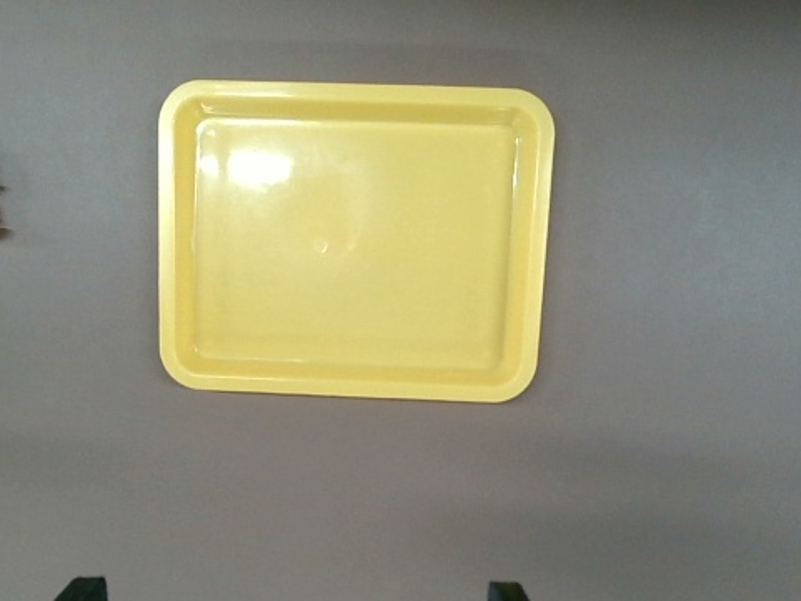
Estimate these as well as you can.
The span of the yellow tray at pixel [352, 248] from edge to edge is 337 millimetres.
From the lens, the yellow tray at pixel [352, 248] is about 584 millimetres away.
